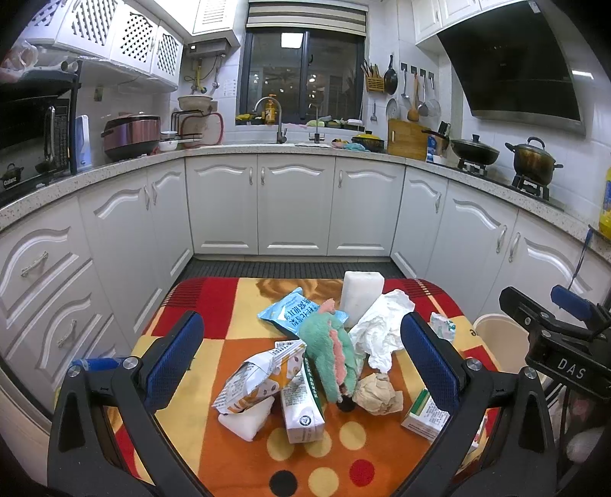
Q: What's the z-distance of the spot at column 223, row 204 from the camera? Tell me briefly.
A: Somewhere near 1375 millimeters.
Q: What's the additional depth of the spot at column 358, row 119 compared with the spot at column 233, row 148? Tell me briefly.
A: 562 millimeters.
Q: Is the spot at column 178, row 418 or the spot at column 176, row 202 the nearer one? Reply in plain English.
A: The spot at column 178, row 418, by the look of it.
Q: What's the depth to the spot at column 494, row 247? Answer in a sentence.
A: It's about 656 millimeters away.
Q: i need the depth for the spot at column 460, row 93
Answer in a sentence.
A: I'd say 1186 millimeters.
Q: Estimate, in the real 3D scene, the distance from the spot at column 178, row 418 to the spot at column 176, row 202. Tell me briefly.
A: About 1231 millimeters, straight-line.
